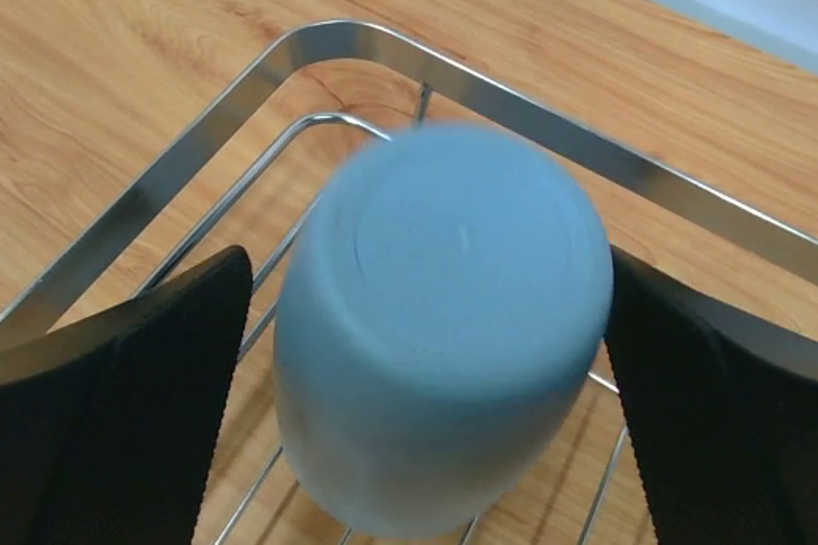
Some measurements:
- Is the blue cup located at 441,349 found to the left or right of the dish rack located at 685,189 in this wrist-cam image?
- left
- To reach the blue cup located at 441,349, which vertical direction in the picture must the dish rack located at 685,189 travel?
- down
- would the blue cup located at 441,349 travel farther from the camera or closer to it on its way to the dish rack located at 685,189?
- farther
